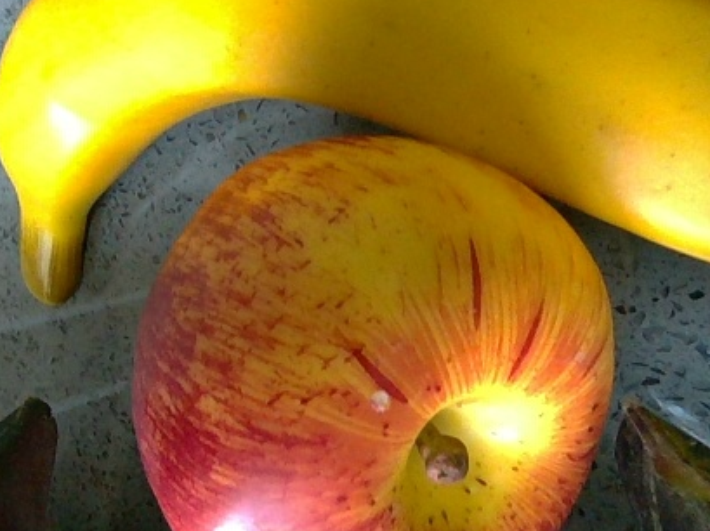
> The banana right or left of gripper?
right
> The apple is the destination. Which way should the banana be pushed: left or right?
left
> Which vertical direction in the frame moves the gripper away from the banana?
down
